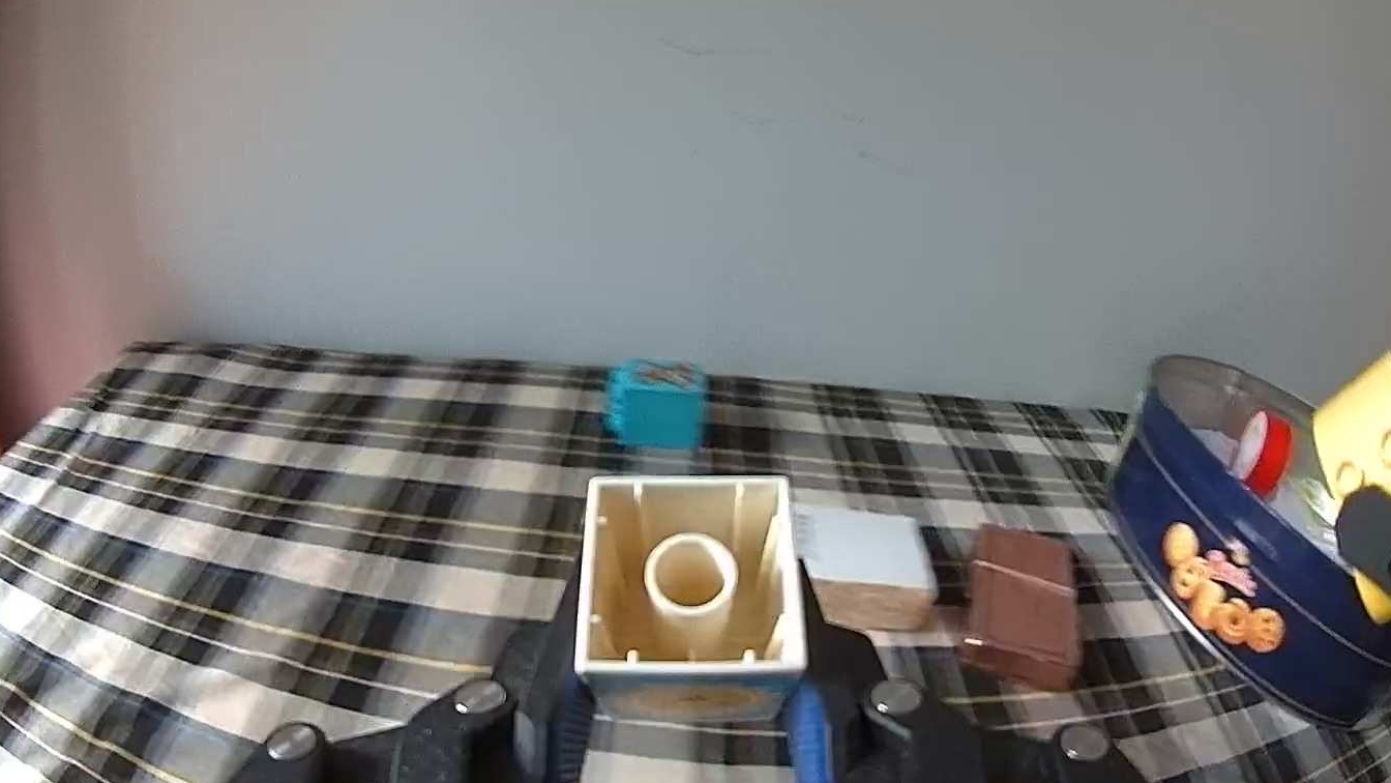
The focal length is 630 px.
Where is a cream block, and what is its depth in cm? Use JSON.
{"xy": [691, 587], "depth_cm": 10.5}
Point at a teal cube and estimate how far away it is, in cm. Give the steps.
Location: (655, 403)
Edges: (606, 401), (704, 409)
Size in pixels = √((704 - 606)² + (409 - 401)²) = 98 px
Real size ≈ 4.6 cm
Depth = focal length × real size / size in pixels = 630 × 4.6 / 98 = 29.6 cm
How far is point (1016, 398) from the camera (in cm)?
38.8
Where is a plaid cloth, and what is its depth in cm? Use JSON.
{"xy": [241, 541], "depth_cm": 20.7}
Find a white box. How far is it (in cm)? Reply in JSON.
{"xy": [867, 567], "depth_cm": 20.2}
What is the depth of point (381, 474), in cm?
25.8
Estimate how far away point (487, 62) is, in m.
0.294
